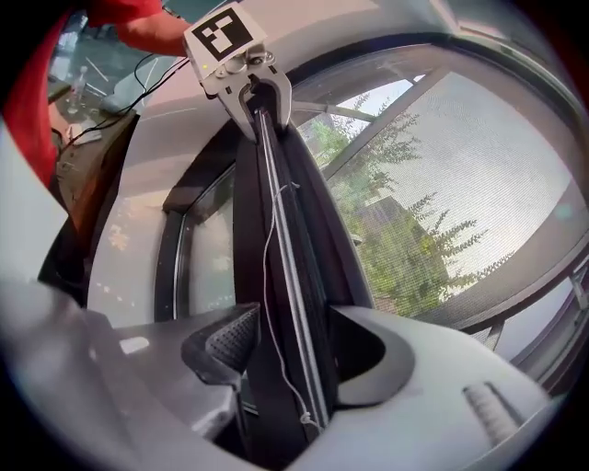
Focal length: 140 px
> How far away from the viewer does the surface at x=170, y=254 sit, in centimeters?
55.3 cm
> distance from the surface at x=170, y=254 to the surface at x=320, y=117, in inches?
33.9 in
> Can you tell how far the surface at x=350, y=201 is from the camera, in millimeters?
498 mm
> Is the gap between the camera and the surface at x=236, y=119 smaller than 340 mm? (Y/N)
Y
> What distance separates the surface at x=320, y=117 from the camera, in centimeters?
37.5 cm
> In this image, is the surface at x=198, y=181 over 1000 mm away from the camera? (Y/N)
N
